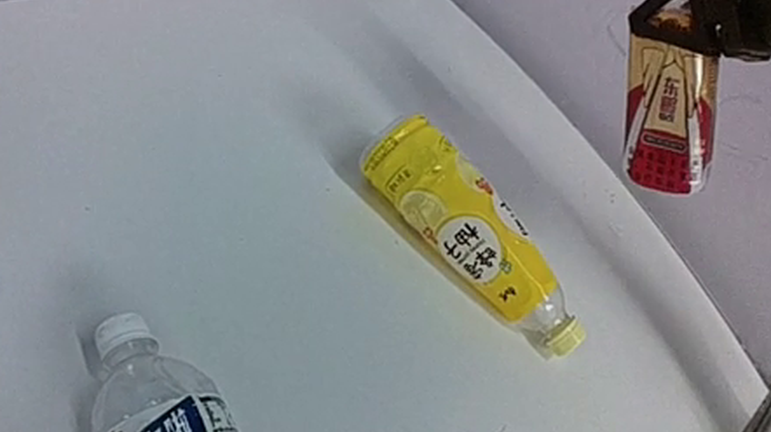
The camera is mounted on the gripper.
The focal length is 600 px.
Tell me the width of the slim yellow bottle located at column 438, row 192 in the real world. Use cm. approx. 6 cm
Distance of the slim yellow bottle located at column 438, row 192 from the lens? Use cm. approx. 42 cm
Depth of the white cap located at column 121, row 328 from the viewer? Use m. approx. 0.30 m
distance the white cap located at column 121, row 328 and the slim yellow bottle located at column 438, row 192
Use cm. approx. 24 cm
